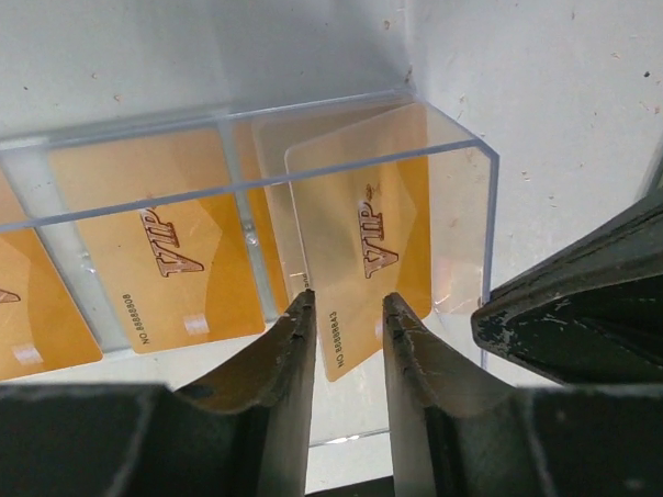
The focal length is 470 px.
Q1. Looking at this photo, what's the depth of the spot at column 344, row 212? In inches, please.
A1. 5.8 in

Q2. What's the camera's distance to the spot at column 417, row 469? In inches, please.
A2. 3.0 in

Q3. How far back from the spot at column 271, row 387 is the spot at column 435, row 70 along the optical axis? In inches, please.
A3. 3.2 in

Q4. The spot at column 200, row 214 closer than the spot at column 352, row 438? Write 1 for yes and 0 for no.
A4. 1

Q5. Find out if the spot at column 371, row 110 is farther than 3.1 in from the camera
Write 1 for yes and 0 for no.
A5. 1

